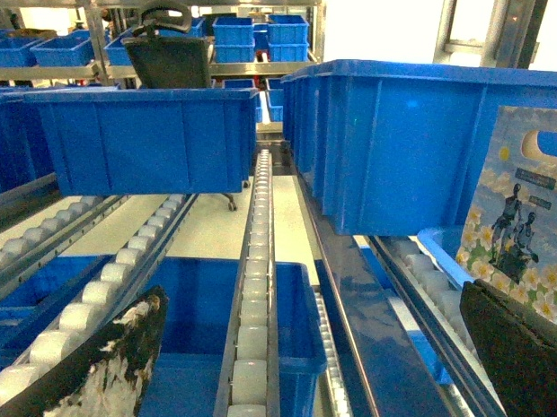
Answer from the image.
[INFO] viewer distance to point [366, 377] (m): 0.200
[INFO] measured depth of point [320, 203] (m): 0.478
[INFO] spatial distance point [320, 203] to point [366, 377] (m): 0.295
[INFO] camera range gap point [41, 230] over point [330, 158] (m): 0.182
[INFO] measured depth of point [435, 394] (m): 0.193
[INFO] greater camera distance (point [13, 124], point [420, 68]): point [13, 124]
